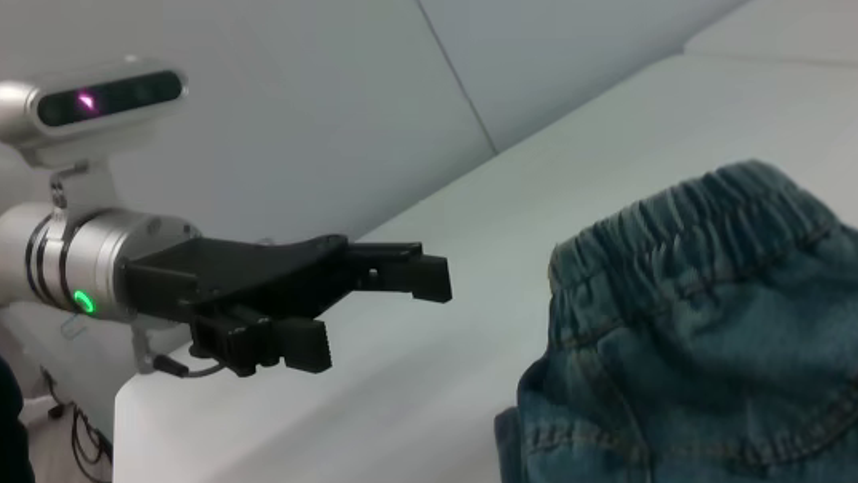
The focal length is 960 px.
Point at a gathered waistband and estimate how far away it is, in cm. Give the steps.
Position in the image: (708, 231)
Opposite edges: (659, 194), (698, 292)
Apparent size = √((698 − 659)² + (292 − 194)²) = 105 px
Real size ≈ 4.1 cm
Distance from the camera = focal length × real size / apparent size = 960 × 4.1 / 105 = 37.5 cm
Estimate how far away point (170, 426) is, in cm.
70.4
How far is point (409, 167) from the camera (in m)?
0.901
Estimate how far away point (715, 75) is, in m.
0.809
